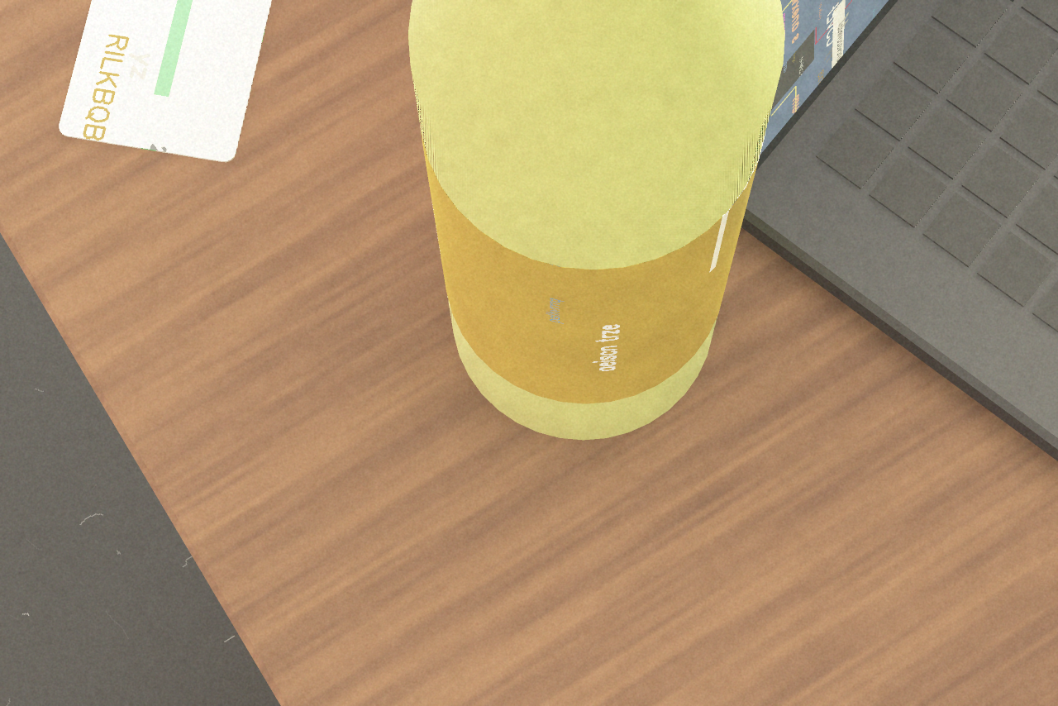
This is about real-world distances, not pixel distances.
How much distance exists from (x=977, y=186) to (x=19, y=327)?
103.4 cm

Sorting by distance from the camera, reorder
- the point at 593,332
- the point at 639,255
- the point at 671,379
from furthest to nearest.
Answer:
the point at 671,379 > the point at 593,332 > the point at 639,255

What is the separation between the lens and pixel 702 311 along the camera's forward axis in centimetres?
50.1

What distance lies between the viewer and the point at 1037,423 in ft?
1.842

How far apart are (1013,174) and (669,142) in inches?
8.90

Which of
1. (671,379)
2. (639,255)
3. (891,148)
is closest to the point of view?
(639,255)

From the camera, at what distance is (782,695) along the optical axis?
55.3 cm

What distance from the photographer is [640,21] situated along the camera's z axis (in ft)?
1.183

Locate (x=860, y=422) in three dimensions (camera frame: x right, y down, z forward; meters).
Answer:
(0.095, 0.020, 0.575)

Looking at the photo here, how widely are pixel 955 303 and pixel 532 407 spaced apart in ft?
0.410

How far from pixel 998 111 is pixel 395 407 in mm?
195

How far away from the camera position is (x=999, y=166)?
1.910 feet

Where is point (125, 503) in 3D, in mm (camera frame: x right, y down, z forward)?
(-289, 108, 1445)

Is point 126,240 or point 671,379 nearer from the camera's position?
point 671,379

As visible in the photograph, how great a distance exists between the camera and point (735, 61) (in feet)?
1.262

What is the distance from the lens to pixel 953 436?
1.882 ft

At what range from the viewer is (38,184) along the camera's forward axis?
0.599 m

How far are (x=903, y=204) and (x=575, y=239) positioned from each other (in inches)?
7.61

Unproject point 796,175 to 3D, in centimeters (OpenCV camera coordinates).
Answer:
(7.7, -5.1, 58.3)

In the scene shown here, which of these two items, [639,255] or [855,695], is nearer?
[639,255]

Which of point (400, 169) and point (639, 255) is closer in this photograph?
point (639, 255)

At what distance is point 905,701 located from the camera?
0.553m

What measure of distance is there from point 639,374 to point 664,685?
3.71 inches
